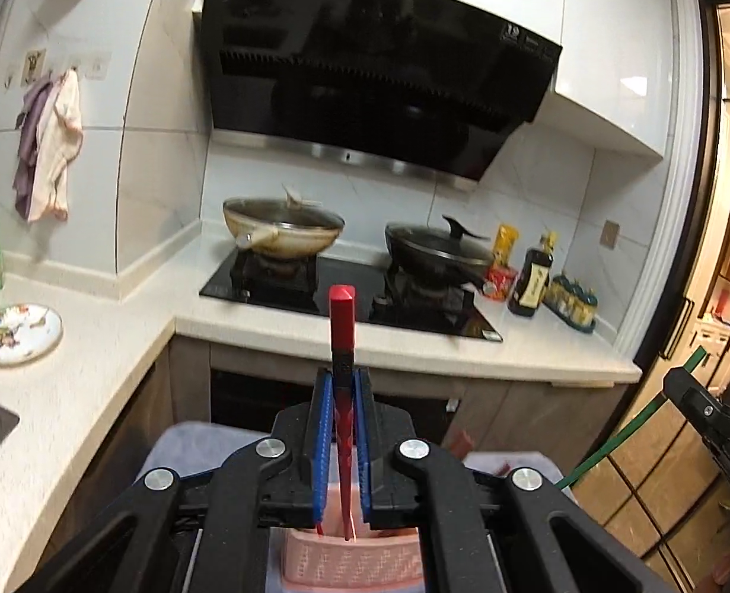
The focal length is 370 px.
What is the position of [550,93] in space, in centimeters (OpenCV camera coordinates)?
(50.6, -53.2, 77.3)

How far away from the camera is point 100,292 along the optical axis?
629mm

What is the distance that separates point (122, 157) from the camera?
550mm

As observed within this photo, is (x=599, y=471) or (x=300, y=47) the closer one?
(x=300, y=47)

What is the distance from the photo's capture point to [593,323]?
3.720ft

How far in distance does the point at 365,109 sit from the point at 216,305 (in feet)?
2.246

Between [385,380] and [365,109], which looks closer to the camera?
[385,380]

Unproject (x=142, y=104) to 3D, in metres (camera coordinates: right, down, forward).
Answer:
(-0.446, -0.387, 0.563)

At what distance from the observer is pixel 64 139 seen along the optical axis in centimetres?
48.2

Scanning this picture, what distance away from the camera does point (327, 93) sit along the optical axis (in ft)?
3.006

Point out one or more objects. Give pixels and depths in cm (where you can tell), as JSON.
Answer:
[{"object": "hob", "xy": [371, 286], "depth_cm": 106.7}, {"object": "red chopstick", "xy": [342, 325]}]

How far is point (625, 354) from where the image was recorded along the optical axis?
986 mm

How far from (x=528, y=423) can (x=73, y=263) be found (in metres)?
1.217

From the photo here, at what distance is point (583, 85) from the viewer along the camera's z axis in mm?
737

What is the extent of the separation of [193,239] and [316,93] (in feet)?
2.002

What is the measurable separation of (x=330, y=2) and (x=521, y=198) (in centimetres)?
97.6

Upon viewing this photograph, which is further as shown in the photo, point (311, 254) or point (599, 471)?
point (599, 471)

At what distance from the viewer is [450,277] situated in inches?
36.77
